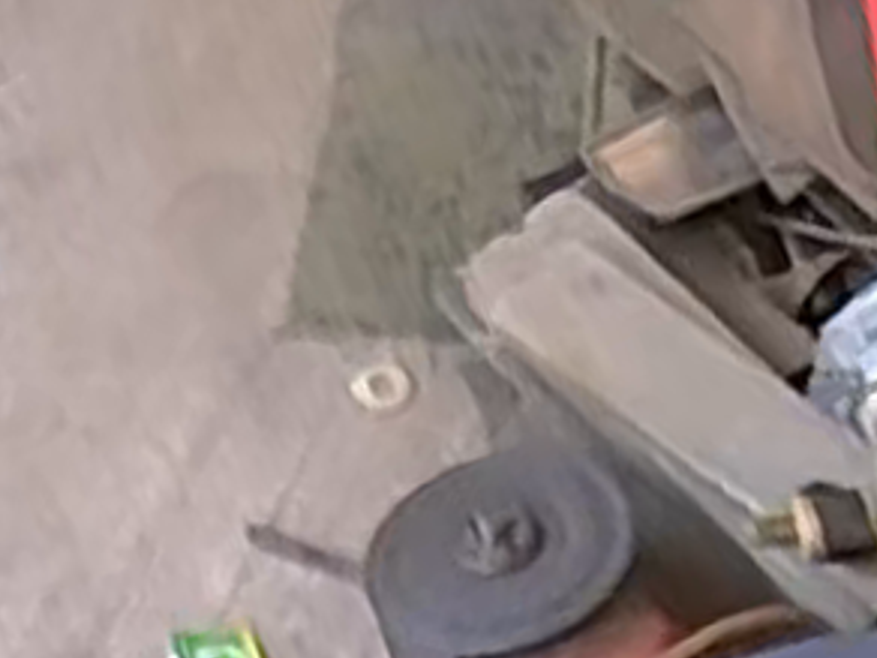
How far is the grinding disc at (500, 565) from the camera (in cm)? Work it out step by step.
Edges: (367, 552), (637, 552)
Physical span ~ 9.4 cm
Span in pixels = 637 - 367 = 270 px
Focal length ~ 2200 px
Distance = focal length * physical span / span in pixels = 2200 * 9.4 / 270 = 76.6 cm
